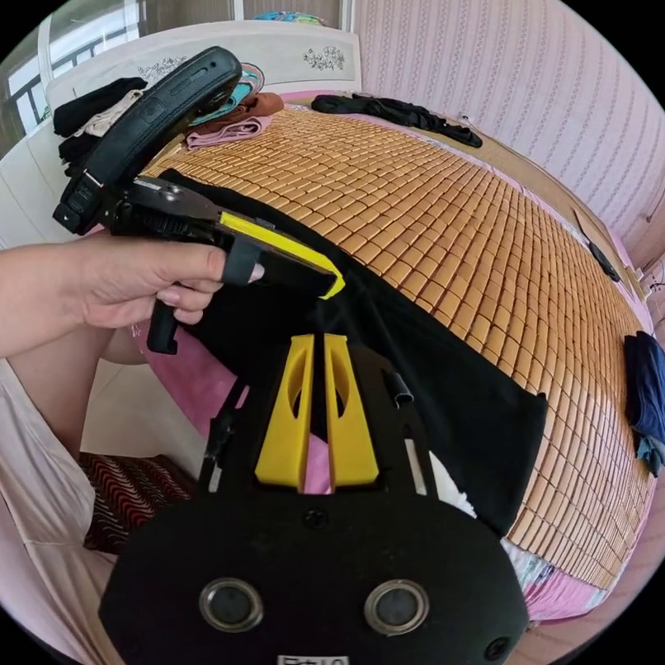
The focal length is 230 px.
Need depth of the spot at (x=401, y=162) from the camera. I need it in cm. Estimated at 46.7 centimetres.
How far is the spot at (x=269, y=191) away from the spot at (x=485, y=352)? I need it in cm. Somewhere around 40.5 centimetres.
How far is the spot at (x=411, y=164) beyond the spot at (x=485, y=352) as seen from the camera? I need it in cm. That's about 23.2 centimetres.
